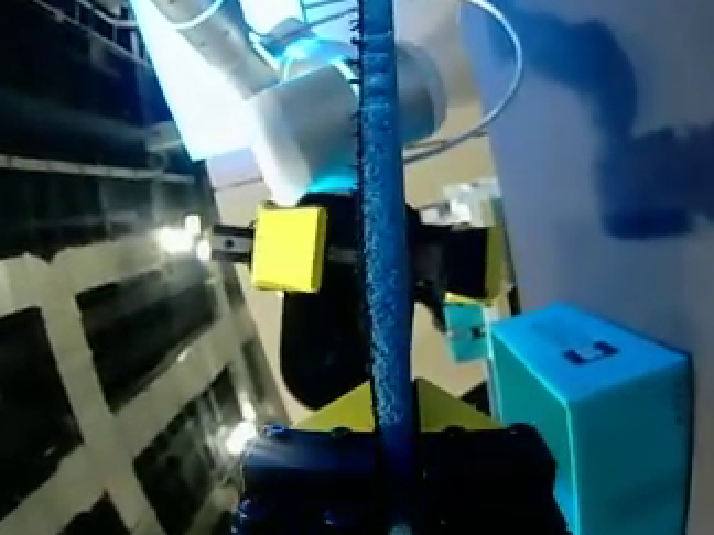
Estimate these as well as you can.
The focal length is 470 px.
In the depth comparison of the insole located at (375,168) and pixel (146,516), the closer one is the insole located at (375,168).
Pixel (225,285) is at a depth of 5.83 m.
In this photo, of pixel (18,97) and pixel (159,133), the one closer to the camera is pixel (18,97).
